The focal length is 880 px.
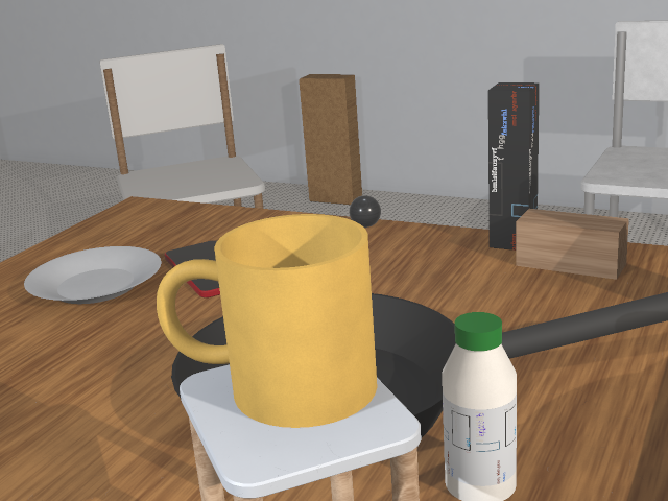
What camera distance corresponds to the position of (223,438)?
42.6cm

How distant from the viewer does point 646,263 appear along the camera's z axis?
37.11 inches

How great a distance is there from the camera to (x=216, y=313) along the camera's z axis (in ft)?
2.958

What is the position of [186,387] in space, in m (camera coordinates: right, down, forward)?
(-0.080, 0.074, 0.474)

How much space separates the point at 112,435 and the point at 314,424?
326mm

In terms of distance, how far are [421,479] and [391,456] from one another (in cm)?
22.2

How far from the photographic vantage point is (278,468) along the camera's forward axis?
40.1 centimetres

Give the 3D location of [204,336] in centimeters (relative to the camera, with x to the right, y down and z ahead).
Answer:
(-11.3, 7.5, 76.4)

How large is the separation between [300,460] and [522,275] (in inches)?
22.77

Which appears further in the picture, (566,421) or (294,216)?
(566,421)

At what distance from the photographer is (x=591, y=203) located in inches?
100.55

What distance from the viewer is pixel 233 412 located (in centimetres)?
44.7

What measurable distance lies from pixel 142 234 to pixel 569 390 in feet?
2.050

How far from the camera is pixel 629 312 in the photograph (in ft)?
2.295

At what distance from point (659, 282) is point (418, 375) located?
30.3cm

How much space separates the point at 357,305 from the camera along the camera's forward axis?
16.65 inches

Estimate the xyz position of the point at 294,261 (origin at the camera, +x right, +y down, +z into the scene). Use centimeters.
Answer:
(-2.1, 0.6, 47.7)

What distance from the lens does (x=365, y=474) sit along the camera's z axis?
634 millimetres

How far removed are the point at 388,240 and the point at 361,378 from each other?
628 millimetres
